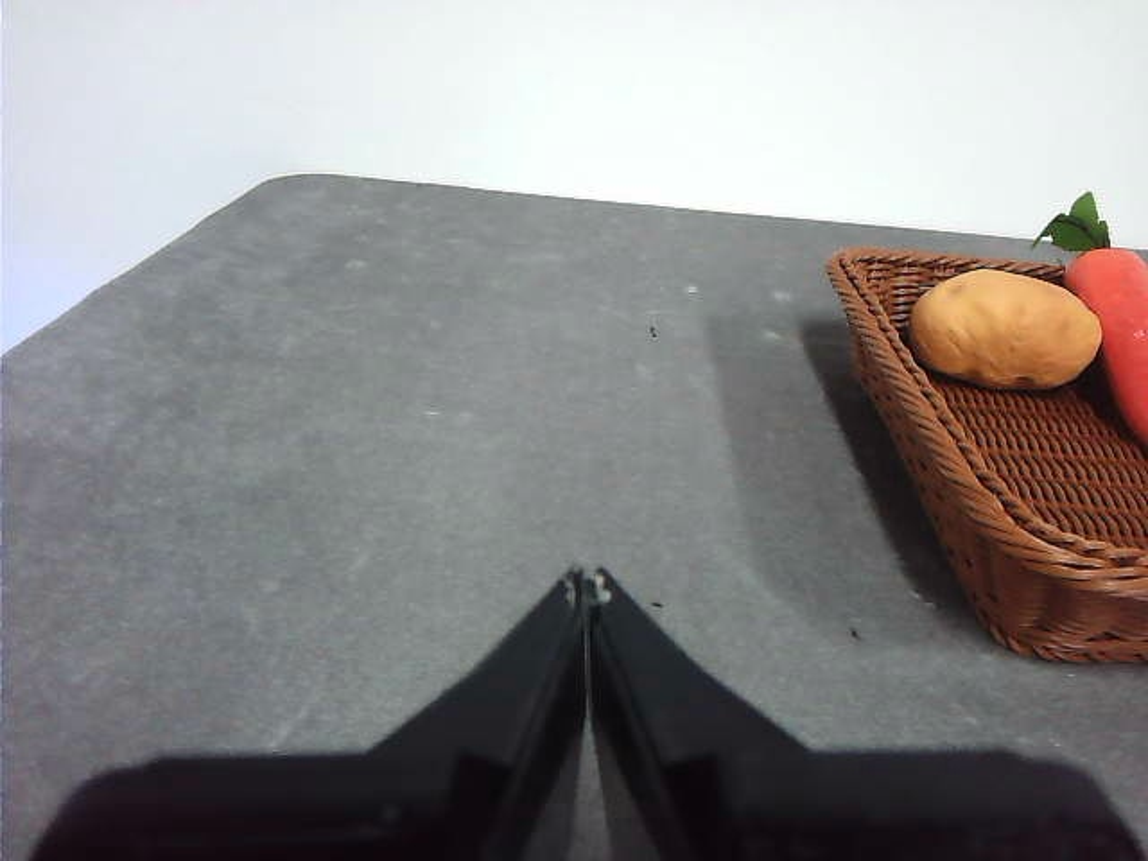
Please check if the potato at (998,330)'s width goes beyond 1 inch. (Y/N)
Y
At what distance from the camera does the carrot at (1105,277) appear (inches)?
about 17.3 inches
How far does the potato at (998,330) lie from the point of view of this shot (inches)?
about 16.4 inches
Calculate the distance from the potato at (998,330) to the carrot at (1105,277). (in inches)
about 3.1 inches
